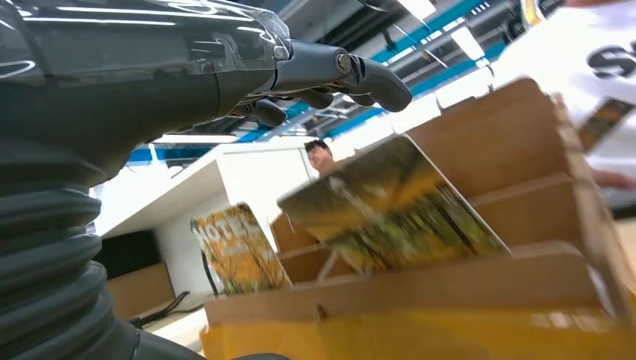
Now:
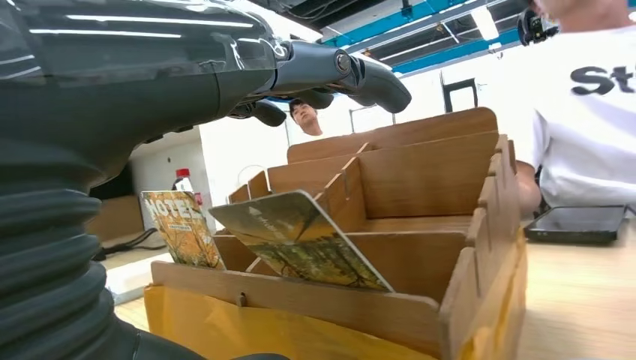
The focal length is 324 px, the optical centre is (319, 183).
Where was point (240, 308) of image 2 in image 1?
[319, 324]
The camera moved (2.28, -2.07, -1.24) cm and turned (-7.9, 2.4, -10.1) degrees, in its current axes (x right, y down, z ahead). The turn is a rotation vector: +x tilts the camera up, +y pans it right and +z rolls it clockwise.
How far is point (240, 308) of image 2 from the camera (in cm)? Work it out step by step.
Match in image 1: (319, 324)
Lens distortion: small
With the camera's turn undone = (319, 324) rotated by (7.9, -2.4, 10.1) degrees = (286, 271)
Disparity in x = 286 - 240 = 46 px
Pixels from centre = 286 - 319 = -33 px
Depth = (focal length * move right - pixels from centre * move ahead) / disparity = (324 * 2.28 - (-33) * (-1.24)) / 46 = (738.72 - 40.92) / 46 = 697.8 / 46 = 15.2 cm
